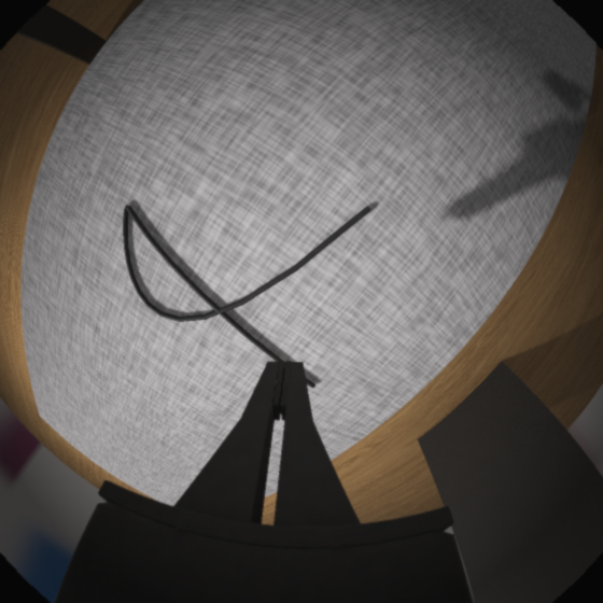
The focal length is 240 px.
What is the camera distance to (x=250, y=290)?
185mm

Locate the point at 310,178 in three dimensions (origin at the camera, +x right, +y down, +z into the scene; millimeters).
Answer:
(6, -86, 156)

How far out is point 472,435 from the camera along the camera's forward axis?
35.80 inches

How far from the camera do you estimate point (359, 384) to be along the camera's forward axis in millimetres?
220

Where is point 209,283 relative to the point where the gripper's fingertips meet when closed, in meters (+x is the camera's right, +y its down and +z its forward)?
(-0.065, -0.046, 0.068)

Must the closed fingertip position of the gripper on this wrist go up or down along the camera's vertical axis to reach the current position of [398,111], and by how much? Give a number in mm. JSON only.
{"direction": "up", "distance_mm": 175}

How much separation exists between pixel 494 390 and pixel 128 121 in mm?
1560

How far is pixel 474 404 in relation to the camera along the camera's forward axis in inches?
40.00

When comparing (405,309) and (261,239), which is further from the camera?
(405,309)

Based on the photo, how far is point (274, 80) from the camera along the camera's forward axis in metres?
0.126

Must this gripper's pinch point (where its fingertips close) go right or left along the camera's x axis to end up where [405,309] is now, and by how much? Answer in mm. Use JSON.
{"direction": "right", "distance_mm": 95}

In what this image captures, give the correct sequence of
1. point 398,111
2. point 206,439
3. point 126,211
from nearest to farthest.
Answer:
1. point 398,111
2. point 126,211
3. point 206,439

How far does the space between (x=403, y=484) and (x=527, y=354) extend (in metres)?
1.338

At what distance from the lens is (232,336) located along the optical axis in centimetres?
20.0

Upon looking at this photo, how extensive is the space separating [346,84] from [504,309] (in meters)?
1.240

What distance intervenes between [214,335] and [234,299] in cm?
3.9

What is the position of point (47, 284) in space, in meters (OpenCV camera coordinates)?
(-0.307, -0.020, 0.180)

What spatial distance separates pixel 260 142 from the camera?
0.145 metres

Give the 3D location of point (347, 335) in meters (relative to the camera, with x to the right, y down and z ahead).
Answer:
(0.038, 0.028, 0.200)

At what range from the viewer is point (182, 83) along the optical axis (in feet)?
0.399

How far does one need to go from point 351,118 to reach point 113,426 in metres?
0.478

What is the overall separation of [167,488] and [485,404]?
139.8 cm

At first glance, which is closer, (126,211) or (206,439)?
(126,211)

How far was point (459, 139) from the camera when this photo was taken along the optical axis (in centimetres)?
13.8

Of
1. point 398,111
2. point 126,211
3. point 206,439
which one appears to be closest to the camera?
point 398,111

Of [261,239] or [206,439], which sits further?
[206,439]

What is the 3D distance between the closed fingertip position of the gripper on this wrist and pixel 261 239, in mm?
98
